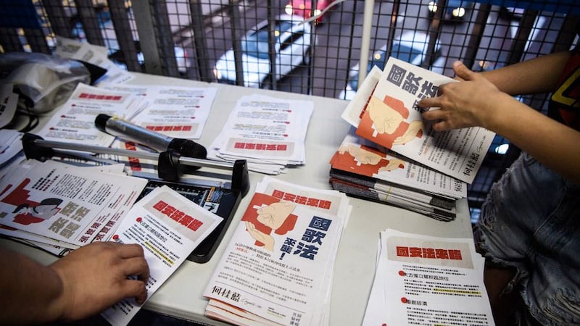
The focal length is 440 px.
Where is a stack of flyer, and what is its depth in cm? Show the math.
Location: (405, 145)
Edge pixels: (360, 86), (454, 216)
Span in the image = √((454 - 360)² + (216 - 86)²) = 160 px
True span ≈ 21.4 cm
Depth = focal length × true span / span in the image = 440 × 21.4 / 160 = 58.9 cm
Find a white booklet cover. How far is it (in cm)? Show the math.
Location: (410, 127)
Edge pixels: (367, 88), (478, 167)
Span in the image = √((478 - 367)² + (167 - 88)²) = 136 px
True span ≈ 18.3 cm
Depth = focal length × true span / span in the image = 440 × 18.3 / 136 = 59.2 cm
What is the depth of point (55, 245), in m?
0.518
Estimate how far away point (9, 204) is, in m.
0.554
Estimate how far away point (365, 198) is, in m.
0.595
